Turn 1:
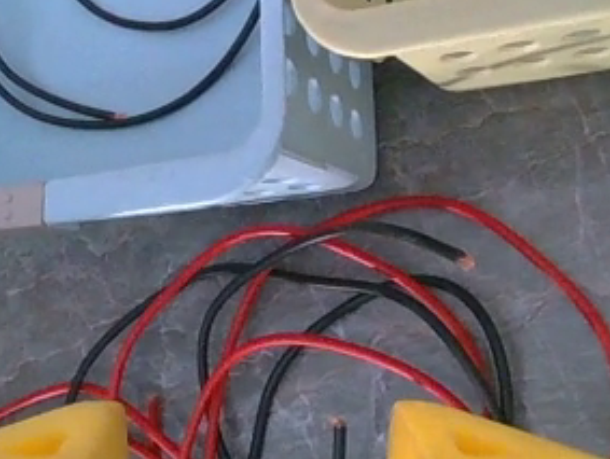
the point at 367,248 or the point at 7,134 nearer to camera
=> That's the point at 367,248.
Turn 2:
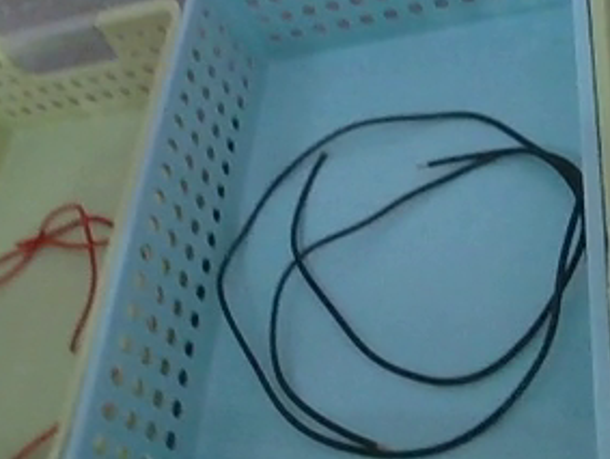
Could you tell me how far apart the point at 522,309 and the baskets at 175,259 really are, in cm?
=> About 16.4 centimeters apart.
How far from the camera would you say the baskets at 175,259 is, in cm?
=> It's roughly 41.8 centimeters from the lens.
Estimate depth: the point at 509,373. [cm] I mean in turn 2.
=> I'd estimate 37.1 centimeters.
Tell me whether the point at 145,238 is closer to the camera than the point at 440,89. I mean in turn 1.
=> no
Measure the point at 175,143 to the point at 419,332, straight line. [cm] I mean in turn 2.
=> Approximately 15.2 centimeters.
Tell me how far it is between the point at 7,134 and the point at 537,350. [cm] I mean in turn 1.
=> That's roughly 20.8 centimeters.
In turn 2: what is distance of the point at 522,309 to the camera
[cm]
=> The camera is 38.1 centimeters from the point at 522,309.
